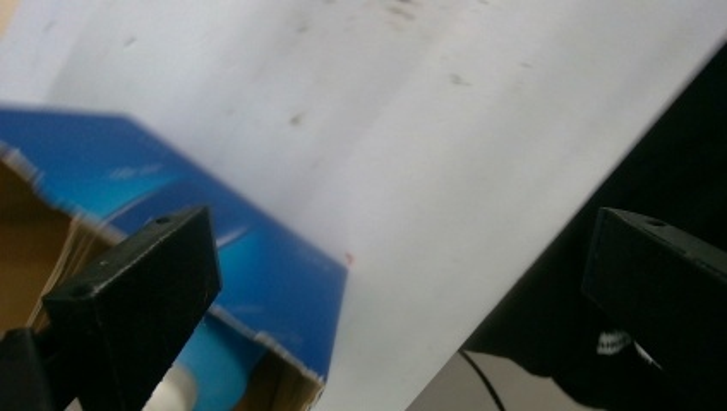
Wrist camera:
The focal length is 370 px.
How far from the camera would you say the blue box @ (258,283) is?

23.4 centimeters

Determine whether the point at (186,108) is positioned at a distance of less than 22 centimeters from the camera. True or false?

false

how far away is the point at (215,153) from the blue box @ (258,283)

15.5 centimeters

Compute the depth of the point at (239,151) in camera coordinates.

33.4 centimeters

ok so the point at (431,47) and the point at (383,396), which one is further away from the camera in this shot

the point at (383,396)

